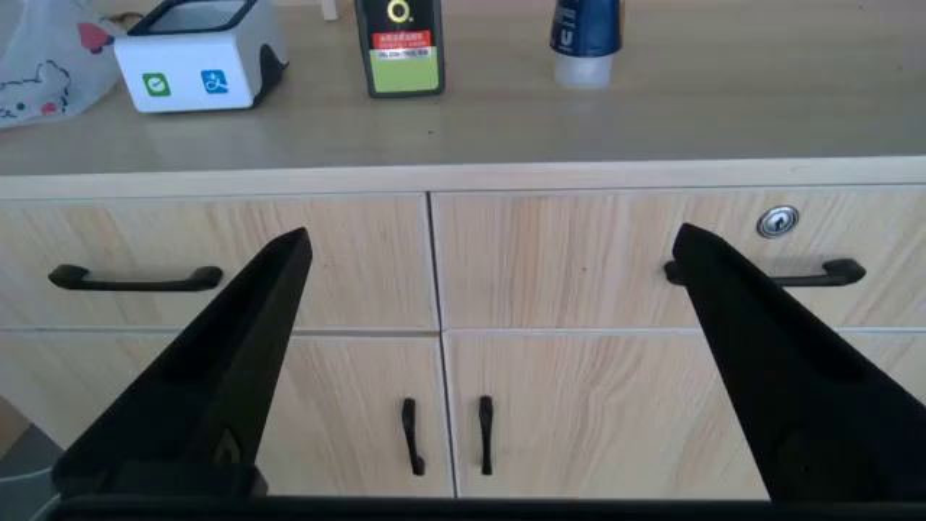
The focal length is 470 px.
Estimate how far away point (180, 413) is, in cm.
6.8
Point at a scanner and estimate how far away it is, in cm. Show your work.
Location: (196, 65)
Edge pixels: (117, 59), (286, 50)
Size in pixels = sqrt((286 - 117)**2 + (59 - 50)**2) = 169 px
Actual size ~ 13.1 cm
Distance from the camera = focal length * actual size / size in pixels = 470 * 13.1 / 169 = 36.4 cm
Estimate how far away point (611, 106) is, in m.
0.36
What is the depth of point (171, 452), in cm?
6.2
